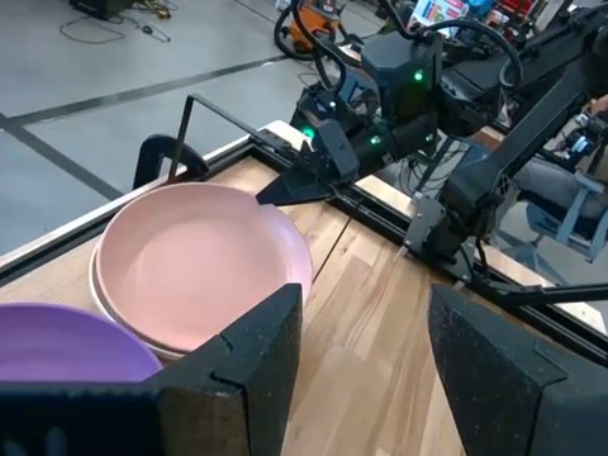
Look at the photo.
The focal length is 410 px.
Query: The cream-white plate near [94, 289] and the surface at [207, 39]: which one is nearer to the camera?
A: the cream-white plate near [94, 289]
B: the surface at [207, 39]
Result: A
Query: Which is closer to where the photo was taken from, the surface at [61, 203] or the surface at [440, 267]?
A: the surface at [440, 267]
B: the surface at [61, 203]
Result: A
Query: Is the surface at [184, 44] at a shallower depth than the surface at [475, 323]?
A: No
B: Yes
Result: A
Query: Say the depth of the surface at [174, 70].
A: 75 cm
B: 147 cm
C: 289 cm
D: 38 cm
Result: C
Query: Looking at this photo, what's the depth of the surface at [512, 373]?
A: 11 cm
B: 2 cm
C: 3 cm
D: 6 cm
Result: D
Query: What is the true 3D distance from the cream-white plate near [94, 289] to the surface at [61, 203]?
A: 88 cm
B: 154 cm
Result: B
Query: Please estimate how far the surface at [207, 39] lies from the surface at [475, 323].
A: 624 cm
B: 391 cm
Result: B
Query: distance the surface at [174, 70] and the surface at [440, 267]
A: 508 cm
B: 148 cm
C: 275 cm
D: 80 cm
Result: C
